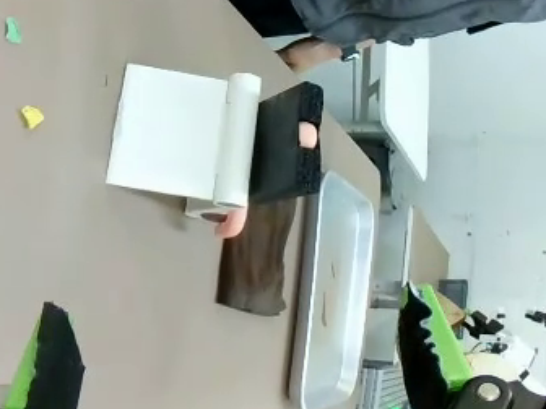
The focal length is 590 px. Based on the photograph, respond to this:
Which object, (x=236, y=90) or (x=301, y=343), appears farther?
(x=301, y=343)

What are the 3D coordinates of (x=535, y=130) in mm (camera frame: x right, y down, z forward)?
(1954, -513, 4047)

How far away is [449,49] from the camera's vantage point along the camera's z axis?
341.6cm

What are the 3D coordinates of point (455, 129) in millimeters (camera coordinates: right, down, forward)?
(1410, -558, 4339)

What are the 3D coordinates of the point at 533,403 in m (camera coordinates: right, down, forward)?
(0.051, 0.038, 0.102)

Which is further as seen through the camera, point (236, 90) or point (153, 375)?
point (153, 375)

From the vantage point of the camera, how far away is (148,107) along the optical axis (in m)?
0.47

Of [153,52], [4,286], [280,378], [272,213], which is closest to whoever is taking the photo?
[4,286]

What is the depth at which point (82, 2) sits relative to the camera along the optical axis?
0.41 metres

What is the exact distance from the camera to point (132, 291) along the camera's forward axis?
48.3 centimetres

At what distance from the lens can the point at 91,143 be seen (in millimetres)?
430

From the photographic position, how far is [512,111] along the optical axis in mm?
3896

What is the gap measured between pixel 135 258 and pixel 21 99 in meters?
0.18

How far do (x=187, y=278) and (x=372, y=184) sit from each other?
0.72 m

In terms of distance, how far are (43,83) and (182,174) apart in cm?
13.5

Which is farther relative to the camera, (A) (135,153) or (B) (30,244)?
(A) (135,153)

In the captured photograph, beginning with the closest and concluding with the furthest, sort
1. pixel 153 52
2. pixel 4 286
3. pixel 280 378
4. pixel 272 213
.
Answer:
pixel 4 286 < pixel 153 52 < pixel 272 213 < pixel 280 378

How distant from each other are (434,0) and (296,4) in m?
0.18

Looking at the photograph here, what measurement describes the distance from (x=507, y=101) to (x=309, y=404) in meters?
3.48

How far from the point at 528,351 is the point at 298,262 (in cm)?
191.2

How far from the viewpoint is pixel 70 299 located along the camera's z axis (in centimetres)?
41.4

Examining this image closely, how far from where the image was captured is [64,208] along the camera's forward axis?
40.5 cm

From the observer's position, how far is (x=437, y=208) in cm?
452.1
